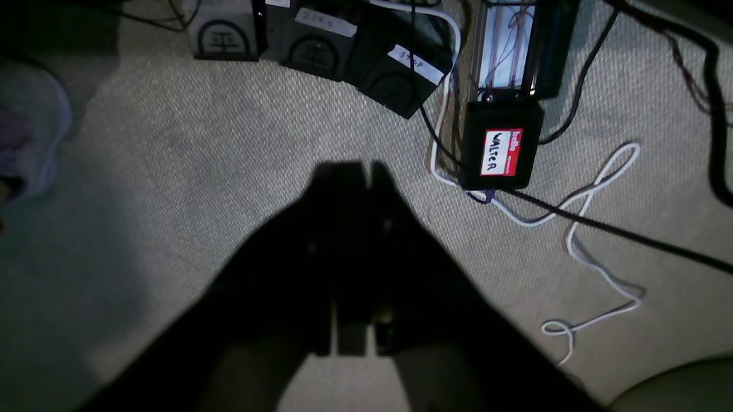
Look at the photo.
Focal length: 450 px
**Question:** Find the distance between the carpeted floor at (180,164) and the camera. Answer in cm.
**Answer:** Around 54.2 centimetres.

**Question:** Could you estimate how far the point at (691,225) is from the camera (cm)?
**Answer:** Around 59.8 centimetres.

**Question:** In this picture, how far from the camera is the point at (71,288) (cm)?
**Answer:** Around 66.8 centimetres.

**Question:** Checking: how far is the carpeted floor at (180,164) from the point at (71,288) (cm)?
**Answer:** Around 31.5 centimetres.

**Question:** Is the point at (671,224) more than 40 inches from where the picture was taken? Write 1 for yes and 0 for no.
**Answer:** 0

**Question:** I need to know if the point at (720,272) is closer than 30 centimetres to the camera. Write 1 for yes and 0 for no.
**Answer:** 0

